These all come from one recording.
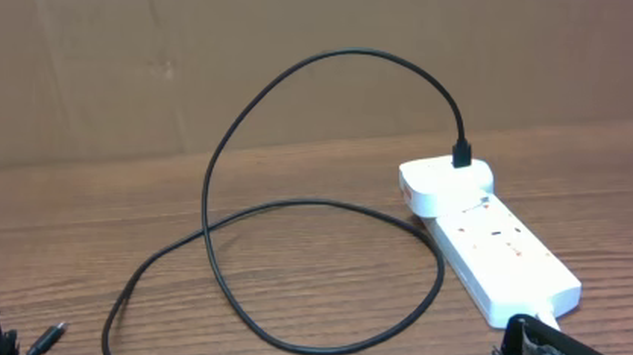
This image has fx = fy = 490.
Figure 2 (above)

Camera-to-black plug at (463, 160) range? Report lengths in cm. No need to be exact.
43
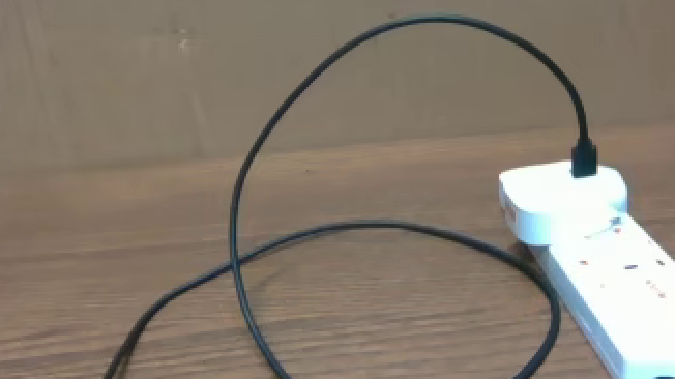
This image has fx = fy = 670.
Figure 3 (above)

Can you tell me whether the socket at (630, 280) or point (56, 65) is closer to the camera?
socket at (630, 280)
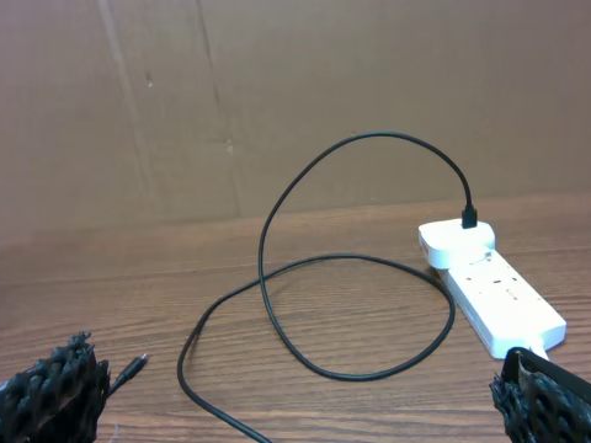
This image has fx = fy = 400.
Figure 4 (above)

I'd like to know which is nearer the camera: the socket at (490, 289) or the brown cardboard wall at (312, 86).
socket
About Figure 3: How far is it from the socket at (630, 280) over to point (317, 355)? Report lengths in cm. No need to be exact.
17
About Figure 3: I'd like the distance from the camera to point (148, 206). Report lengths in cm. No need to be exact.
57
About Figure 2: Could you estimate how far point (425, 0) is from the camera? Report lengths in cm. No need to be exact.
56
